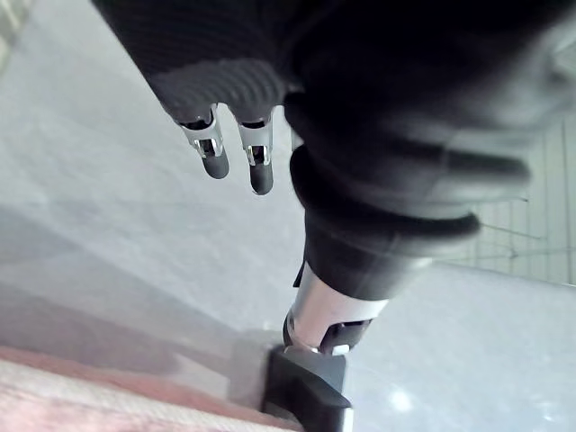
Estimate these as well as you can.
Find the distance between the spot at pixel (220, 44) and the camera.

Looks like 6.2 centimeters.

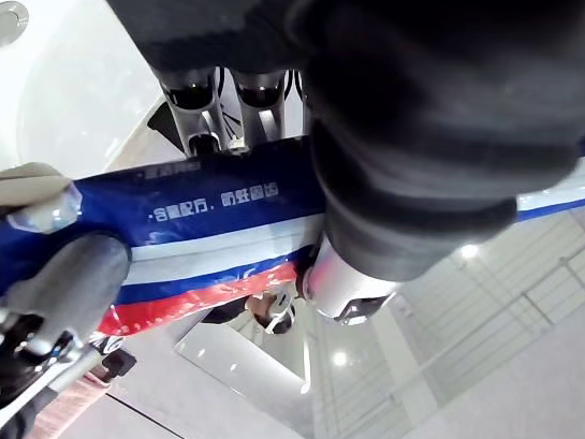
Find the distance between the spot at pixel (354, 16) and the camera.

Looks like 5.2 centimeters.

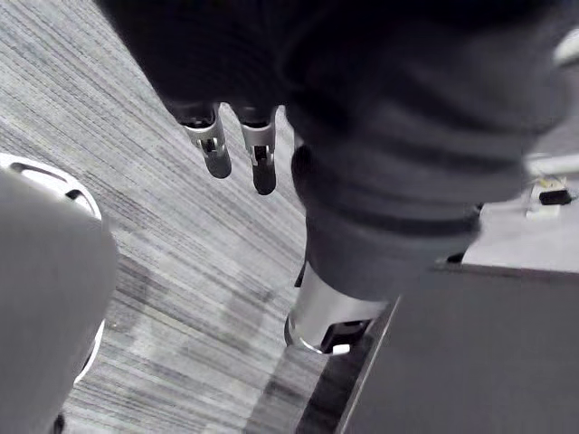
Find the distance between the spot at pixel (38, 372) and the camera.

Looks like 13.9 centimeters.

